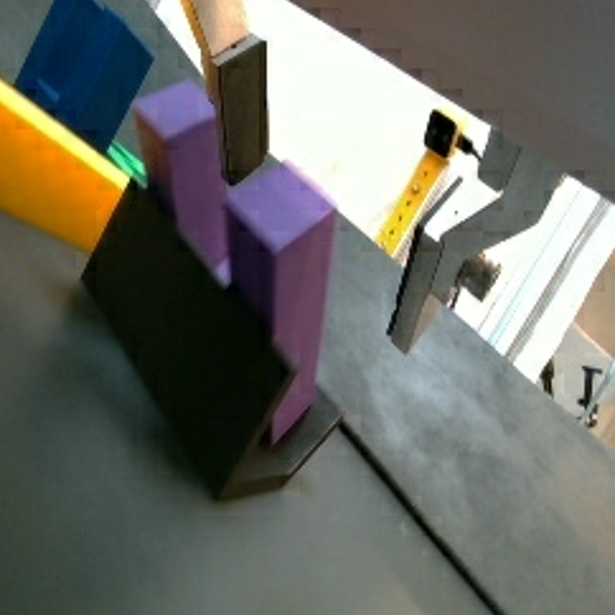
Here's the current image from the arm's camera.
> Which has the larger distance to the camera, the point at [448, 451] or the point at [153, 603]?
point at [448, 451]
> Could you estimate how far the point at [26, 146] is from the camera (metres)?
0.19
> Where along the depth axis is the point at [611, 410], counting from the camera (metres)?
2.59
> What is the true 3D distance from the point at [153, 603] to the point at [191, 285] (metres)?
0.10
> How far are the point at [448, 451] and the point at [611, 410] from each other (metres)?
2.89
